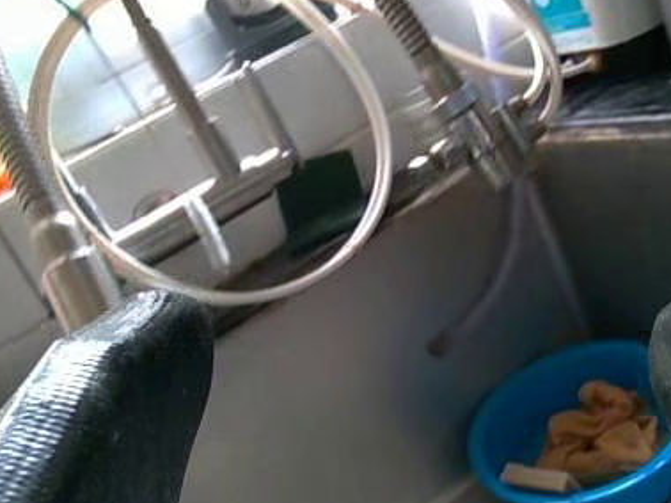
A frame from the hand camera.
Query: How far away from the viewer does point (490,288) sit? A rough figure will do. Don't use digits.
Result: fifty-five centimetres
Query: What distance is point (206,159) from the camera at? A rough figure will do. Don't use digits.
Result: forty-seven centimetres
Query: Answer this for the image: point (176,297) closer to the camera than point (465,439)? (Y/N)
Result: Y
Query: Which object has the greater depth, point (176,50) or point (272,295)?
Result: point (176,50)
Query: Estimate the distance between the camera and point (363,180). A rough figure will do. Don't use digits.
Result: fifty-five centimetres
